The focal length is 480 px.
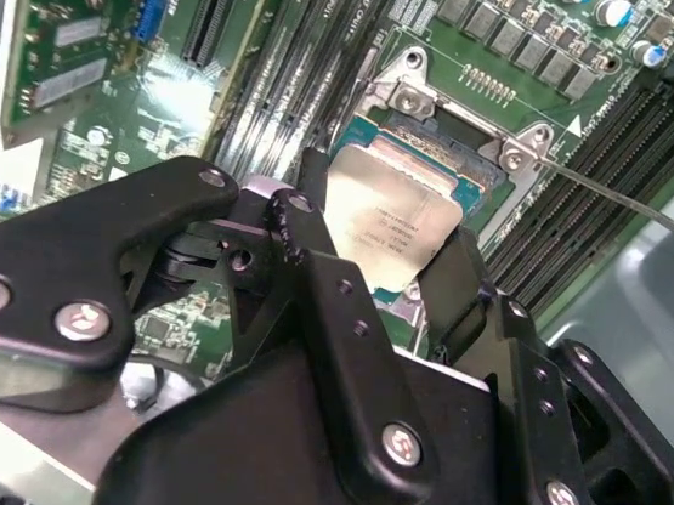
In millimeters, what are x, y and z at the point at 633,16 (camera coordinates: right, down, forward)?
(100, -80, 155)

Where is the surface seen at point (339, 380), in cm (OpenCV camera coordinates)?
(0.0, 1.8, 7.0)

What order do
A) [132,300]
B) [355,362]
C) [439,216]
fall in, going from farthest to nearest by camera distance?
[439,216]
[132,300]
[355,362]

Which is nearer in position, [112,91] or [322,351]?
[322,351]

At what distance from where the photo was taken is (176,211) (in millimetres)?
93

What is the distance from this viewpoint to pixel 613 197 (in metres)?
0.186

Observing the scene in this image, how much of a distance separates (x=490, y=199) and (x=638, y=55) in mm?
71

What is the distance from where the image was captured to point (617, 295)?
0.648ft

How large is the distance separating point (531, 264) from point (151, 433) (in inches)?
7.22

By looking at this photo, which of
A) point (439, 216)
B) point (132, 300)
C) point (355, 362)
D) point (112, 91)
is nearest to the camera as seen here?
point (355, 362)

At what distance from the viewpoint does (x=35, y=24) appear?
0.106m

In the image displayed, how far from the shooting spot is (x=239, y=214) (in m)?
0.113

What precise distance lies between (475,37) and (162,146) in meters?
0.125

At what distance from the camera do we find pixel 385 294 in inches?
6.54

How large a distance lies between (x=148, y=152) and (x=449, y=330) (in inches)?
5.39

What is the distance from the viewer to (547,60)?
0.161 m

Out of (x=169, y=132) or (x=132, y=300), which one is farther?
(x=169, y=132)

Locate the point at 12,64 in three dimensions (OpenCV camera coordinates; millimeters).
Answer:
(-73, -42, 108)

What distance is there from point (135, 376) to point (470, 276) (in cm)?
22.2

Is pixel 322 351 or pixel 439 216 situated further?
pixel 439 216

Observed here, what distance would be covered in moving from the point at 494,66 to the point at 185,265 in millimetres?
129

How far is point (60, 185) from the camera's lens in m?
0.203

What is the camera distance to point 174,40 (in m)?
0.169
